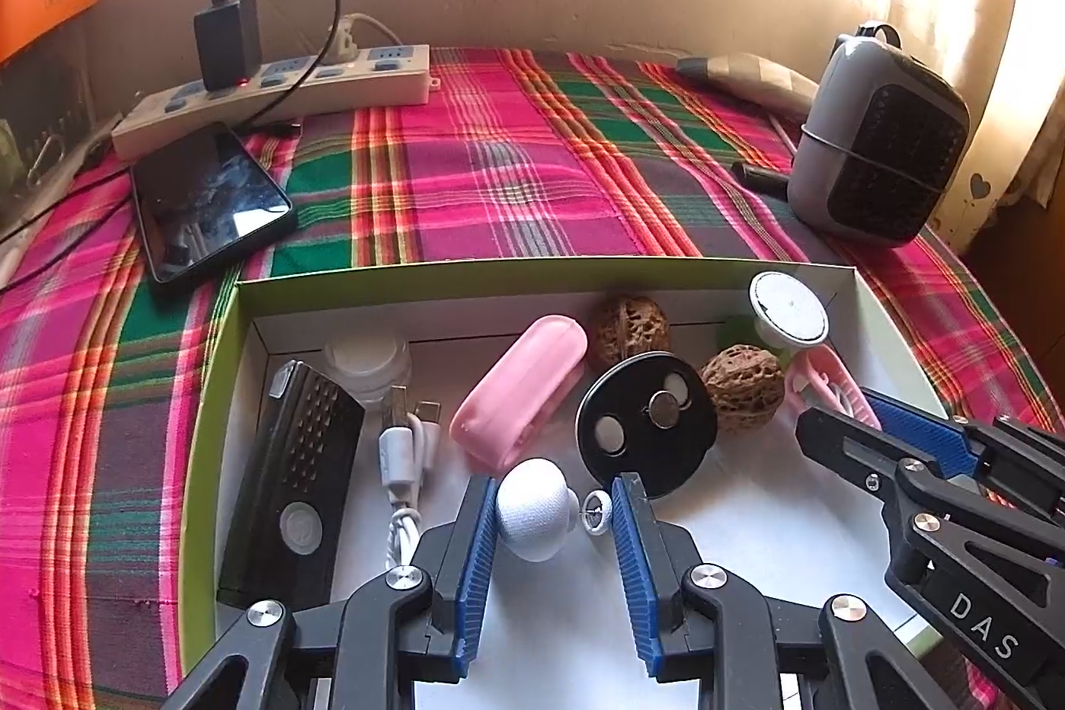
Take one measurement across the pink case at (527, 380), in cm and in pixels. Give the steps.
Actual span ≈ 4.9 cm
Edges: (471, 456), (573, 320)
Apparent span = √((573 - 471)² + (456 - 320)²) = 170 px
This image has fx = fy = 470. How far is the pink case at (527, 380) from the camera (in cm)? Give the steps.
Distance from the camera = focal length × actual span / apparent span = 470 × 4.9 / 170 = 13.5 cm
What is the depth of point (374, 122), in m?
0.249
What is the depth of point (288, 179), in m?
0.204
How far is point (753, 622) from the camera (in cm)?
6.5
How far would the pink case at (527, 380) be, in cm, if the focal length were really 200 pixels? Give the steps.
Distance from the camera = focal length × actual span / apparent span = 200 × 4.9 / 170 = 5.8 cm
